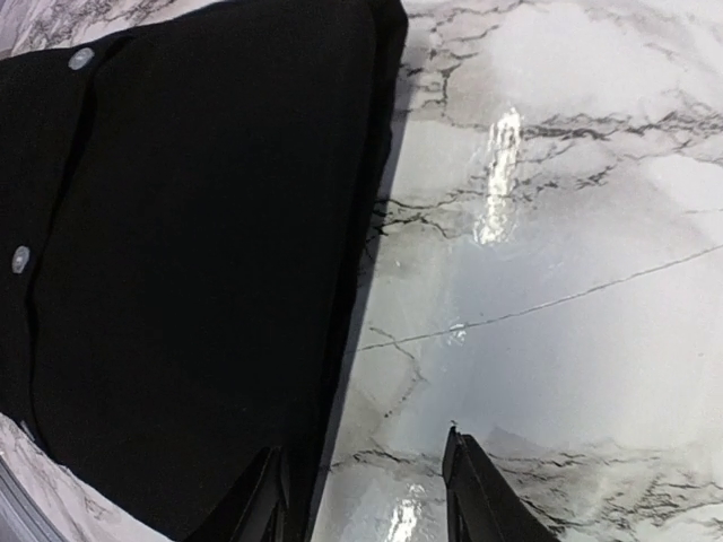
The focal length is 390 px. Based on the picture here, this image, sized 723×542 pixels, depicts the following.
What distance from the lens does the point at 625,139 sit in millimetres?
91

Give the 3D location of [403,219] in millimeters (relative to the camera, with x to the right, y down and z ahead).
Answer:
(15, -14, 114)

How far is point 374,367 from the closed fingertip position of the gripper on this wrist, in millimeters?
32

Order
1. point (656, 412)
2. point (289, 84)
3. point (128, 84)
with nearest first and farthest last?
point (656, 412) → point (289, 84) → point (128, 84)

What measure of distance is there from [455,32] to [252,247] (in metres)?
0.097

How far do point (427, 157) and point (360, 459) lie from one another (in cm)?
9.7

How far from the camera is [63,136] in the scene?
0.161 metres

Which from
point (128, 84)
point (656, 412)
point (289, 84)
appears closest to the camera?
point (656, 412)

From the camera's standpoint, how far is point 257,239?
12.1 cm

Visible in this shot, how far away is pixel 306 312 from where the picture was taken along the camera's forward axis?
0.377 ft

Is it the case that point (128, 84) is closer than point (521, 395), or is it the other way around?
point (521, 395)

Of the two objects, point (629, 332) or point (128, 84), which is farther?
point (128, 84)

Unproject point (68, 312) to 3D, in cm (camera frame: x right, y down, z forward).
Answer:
(-13.4, 2.1, 14.9)

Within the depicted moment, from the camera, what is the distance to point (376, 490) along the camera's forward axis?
4.48 inches

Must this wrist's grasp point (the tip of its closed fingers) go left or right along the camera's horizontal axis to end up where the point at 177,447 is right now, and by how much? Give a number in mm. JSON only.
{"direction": "left", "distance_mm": 68}

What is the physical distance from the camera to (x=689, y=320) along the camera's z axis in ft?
0.270

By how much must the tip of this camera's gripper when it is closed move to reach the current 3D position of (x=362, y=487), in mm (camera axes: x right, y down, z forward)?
(2, 21, 22)

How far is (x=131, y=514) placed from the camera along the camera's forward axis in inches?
5.64

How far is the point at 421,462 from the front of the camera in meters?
0.109

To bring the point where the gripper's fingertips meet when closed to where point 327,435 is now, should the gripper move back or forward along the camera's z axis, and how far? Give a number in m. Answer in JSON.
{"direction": "forward", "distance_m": 0.027}

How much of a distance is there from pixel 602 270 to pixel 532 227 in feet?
0.078

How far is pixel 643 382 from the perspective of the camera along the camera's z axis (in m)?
0.087

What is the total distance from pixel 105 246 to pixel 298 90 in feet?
0.340

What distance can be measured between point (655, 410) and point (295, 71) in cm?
15.7

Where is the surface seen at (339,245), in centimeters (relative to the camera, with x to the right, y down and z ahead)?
(-0.4, -0.7, 11.3)

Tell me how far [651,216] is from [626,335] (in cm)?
3.5

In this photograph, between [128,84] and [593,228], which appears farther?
[128,84]
